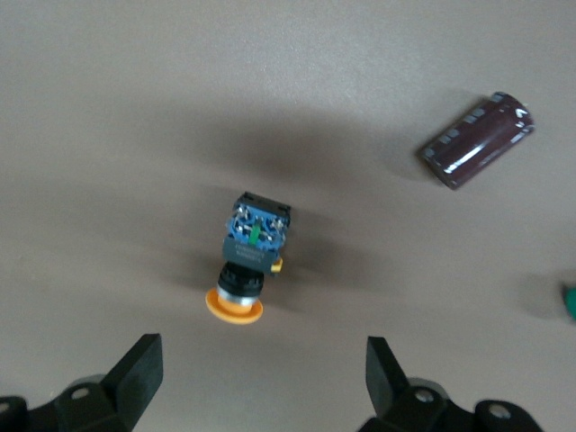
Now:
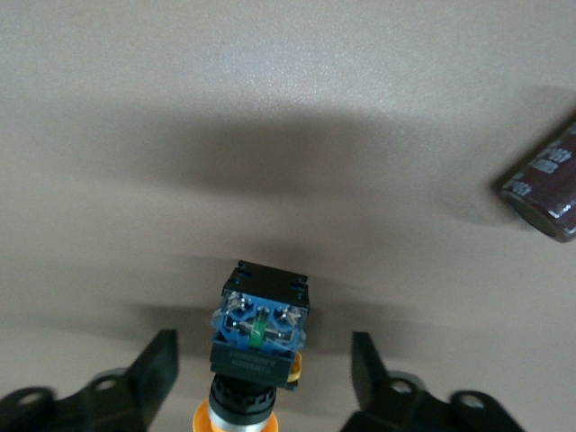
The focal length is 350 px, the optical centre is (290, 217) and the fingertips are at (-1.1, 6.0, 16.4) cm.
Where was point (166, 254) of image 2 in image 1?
[195, 183]
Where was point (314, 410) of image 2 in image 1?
[290, 307]
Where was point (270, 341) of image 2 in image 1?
[262, 240]
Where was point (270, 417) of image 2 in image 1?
[258, 298]
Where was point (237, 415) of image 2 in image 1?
[236, 289]
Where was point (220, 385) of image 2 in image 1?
[226, 271]
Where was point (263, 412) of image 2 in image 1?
[254, 290]
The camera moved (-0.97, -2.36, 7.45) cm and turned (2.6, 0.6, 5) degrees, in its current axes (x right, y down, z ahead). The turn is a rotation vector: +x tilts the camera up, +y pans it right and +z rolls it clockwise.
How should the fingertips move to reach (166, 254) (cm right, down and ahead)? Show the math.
In image 1: (195, 183)
Lens distortion: small
Without the rotation = (195, 183) rotated by (-2.6, -0.6, -5) degrees = (189, 207)
Parallax in y = 207 - 254 = -47 px
Pixels from centre = 207 - 217 = -10 px
Depth = (focal length × move down - pixels from centre × move ahead) / parallax = (350 × (-2.36) - (-10) × 7.45) / (-47) = (-826 - (-74.5)) / (-47) = -751.5 / (-47) = 16.0 cm
Right of the camera = (x - centre x) × depth / focal length = (166 - 290) × 16.0 / 350 = -5.7 cm
Down from the camera = (y - centre y) × depth / focal length = (254 - 217) × 16.0 / 350 = 1.7 cm
From the fingertips = (right, down, depth) - fingertips = (-5.7, 1.7, 16.0) - (-1.1, 6.0, 16.4) = (-4.6, -4.3, -0.4) cm
Between the fingers? no
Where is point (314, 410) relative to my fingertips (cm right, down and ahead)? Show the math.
In image 1: (290, 307)
Lens distortion: small
Without the rotation = (290, 307) rotated by (-2.6, -0.6, -5) degrees = (295, 324)
Parallax in y = 324 - 410 = -86 px
Pixels from centre = 324 - 217 = 107 px
Depth = (focal length × move down - pixels from centre × move ahead) / parallax = (350 × (-2.36) - 107 × 7.45) / (-86) = (-826 - 797.15) / (-86) = -1623.15 / (-86) = 18.9 cm
Right of the camera = (x - centre x) × depth / focal length = (314 - 290) × 18.9 / 350 = 1.3 cm
Down from the camera = (y - centre y) × depth / focal length = (410 - 217) × 18.9 / 350 = 10.4 cm
From the fingertips = (right, down, depth) - fingertips = (1.3, 10.4, 18.9) - (-1.1, 6.0, 16.4) = (2.4, 4.4, 2.5) cm
Between the fingers? no
